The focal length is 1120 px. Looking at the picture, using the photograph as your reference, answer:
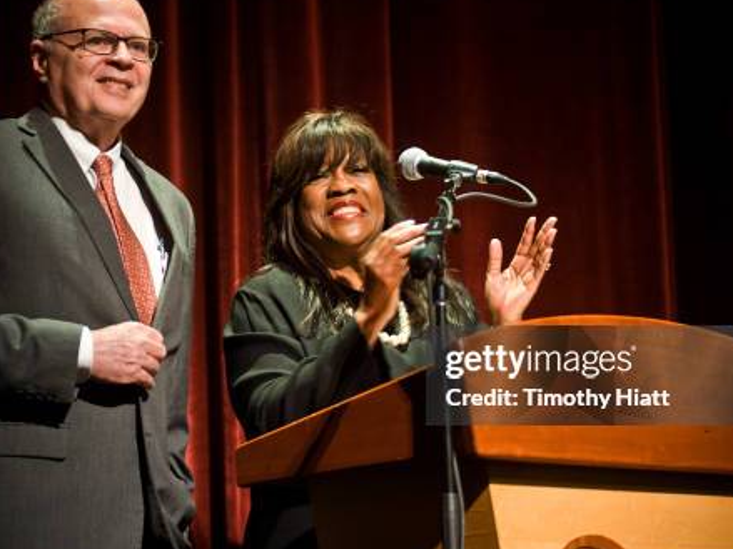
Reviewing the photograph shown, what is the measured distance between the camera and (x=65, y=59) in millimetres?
2161

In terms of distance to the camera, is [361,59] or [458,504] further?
[361,59]

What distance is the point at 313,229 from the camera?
2.38 metres

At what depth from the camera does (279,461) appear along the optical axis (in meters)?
1.57

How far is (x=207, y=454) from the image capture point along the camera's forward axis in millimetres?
2809

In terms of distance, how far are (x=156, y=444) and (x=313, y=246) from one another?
614 mm

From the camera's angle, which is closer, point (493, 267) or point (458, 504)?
point (458, 504)

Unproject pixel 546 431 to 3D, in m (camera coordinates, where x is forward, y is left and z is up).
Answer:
(1.38, -0.22, -0.19)

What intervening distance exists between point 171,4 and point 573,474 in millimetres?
1903

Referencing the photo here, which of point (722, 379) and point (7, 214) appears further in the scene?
point (7, 214)

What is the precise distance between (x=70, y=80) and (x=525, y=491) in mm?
1250

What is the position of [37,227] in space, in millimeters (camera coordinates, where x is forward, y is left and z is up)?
(1921, 569, 81)

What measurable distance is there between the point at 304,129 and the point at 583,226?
1.10 metres

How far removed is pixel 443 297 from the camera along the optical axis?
1.60 m

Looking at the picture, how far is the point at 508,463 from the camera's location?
1397 millimetres

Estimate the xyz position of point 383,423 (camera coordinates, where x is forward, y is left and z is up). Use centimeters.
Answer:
(148, -2, -20)

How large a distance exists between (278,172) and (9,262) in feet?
2.33

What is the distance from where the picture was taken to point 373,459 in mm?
1487

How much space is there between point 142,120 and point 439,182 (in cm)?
83

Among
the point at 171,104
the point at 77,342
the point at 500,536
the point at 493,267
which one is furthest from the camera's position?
the point at 171,104

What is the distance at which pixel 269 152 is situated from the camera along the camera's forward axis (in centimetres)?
294

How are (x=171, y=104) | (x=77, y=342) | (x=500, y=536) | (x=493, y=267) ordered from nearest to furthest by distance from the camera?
(x=500, y=536) → (x=77, y=342) → (x=493, y=267) → (x=171, y=104)

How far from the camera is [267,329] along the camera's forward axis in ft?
7.18
